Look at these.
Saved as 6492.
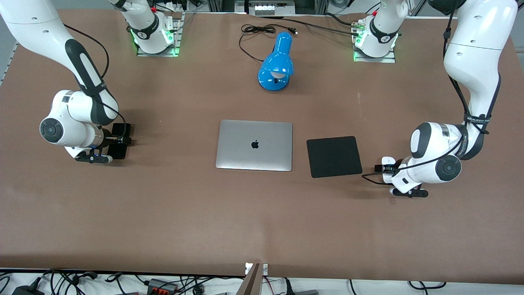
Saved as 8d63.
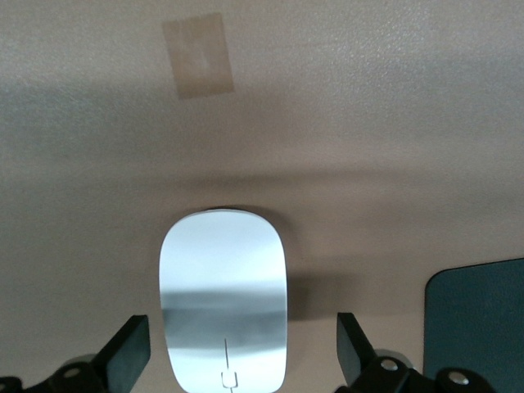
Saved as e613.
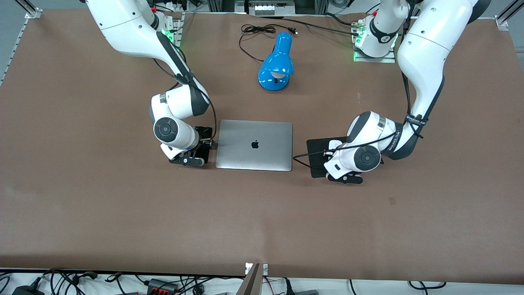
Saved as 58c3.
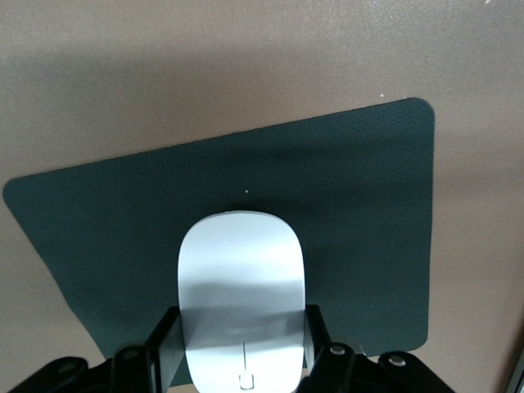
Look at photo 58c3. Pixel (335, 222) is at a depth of 16.6 cm.
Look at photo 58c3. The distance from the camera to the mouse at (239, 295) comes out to 14.9 cm.
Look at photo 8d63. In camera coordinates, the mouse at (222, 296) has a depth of 14.8 cm.
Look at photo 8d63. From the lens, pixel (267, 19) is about 12.5 cm away.
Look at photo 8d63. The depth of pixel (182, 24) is 12.5 cm.
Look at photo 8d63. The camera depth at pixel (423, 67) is 13.2 cm.
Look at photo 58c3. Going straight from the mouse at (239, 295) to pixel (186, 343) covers 3.7 cm.
